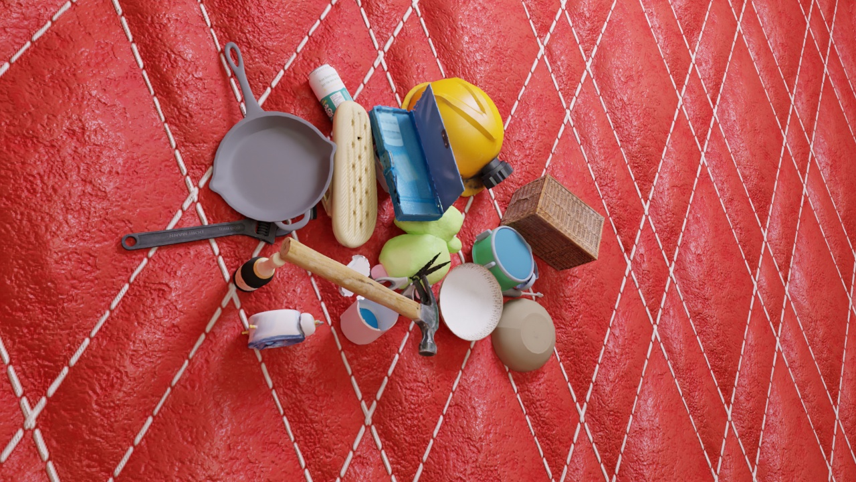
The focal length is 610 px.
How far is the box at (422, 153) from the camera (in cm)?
107.5
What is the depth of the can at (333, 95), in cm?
112.9
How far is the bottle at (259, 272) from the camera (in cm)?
93.2
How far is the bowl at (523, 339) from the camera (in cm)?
124.8
